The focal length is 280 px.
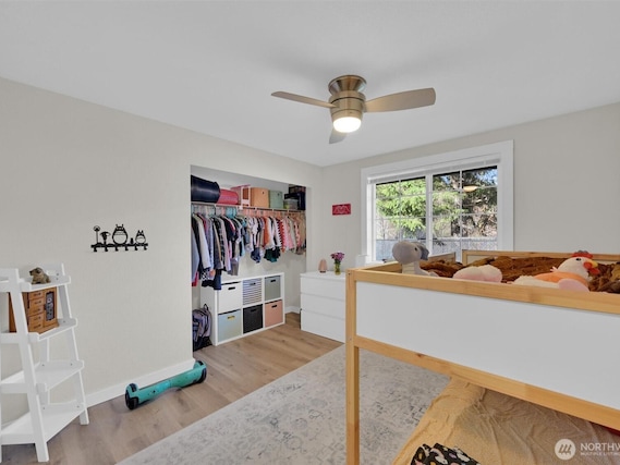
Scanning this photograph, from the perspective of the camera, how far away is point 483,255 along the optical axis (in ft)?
7.02

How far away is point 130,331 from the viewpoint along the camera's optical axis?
227 cm

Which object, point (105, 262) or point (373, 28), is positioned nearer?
point (373, 28)

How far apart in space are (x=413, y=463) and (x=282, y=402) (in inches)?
49.8

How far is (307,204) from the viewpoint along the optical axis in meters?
4.11

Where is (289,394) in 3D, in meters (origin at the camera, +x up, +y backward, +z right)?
(-1.27, -2.15, -0.16)

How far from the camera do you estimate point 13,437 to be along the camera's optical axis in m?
1.55

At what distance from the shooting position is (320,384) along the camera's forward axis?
2.29 m

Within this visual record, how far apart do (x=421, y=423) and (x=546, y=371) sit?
803 mm

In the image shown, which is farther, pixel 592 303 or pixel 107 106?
pixel 107 106

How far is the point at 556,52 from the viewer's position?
5.12 ft

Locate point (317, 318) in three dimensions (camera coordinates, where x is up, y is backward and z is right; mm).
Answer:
(-1082, -3474, 93)

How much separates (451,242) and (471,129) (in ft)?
3.97

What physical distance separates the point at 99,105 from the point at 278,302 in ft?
9.48

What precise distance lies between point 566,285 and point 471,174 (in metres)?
2.54

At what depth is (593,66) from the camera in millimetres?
1711

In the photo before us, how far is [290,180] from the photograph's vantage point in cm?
373

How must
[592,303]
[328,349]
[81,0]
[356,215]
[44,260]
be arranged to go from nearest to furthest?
[592,303]
[81,0]
[44,260]
[328,349]
[356,215]

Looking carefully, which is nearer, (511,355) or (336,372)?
(511,355)

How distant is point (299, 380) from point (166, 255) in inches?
63.9

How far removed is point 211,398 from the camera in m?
2.15

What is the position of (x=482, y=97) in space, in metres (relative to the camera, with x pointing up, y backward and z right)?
(1.01, -2.08, 1.28)

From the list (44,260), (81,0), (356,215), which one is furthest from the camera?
(356,215)
